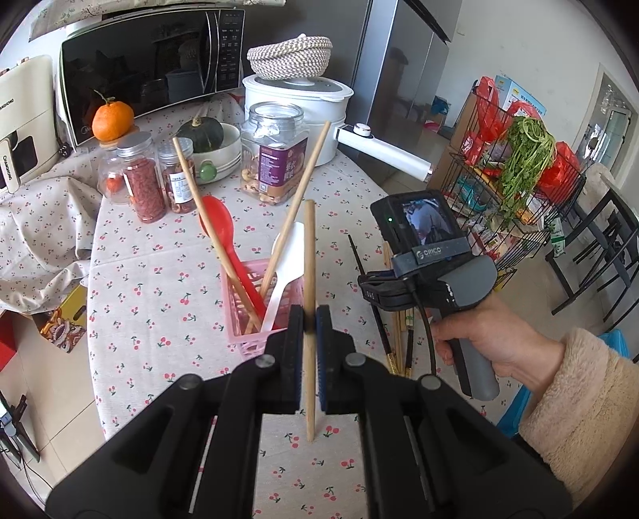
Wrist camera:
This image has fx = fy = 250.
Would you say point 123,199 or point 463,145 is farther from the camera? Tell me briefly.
Comparing point 463,145 and point 123,199, the more distant object is point 463,145.

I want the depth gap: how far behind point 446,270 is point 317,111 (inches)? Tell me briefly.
How much farther point 317,111 is than point 446,270 from the camera: 8.6 inches.

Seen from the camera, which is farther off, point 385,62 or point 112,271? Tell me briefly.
Between point 385,62 and point 112,271, the one lying at greater depth is point 385,62.

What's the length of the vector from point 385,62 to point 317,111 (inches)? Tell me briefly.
The distance separating point 385,62 and point 317,111 is roughly 11.1 inches.

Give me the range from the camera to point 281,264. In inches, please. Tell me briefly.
From the lens, point 281,264 is about 8.5 inches away.

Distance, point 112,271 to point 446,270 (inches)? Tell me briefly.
The vector from point 112,271 to point 446,270 has a length of 16.5 inches.

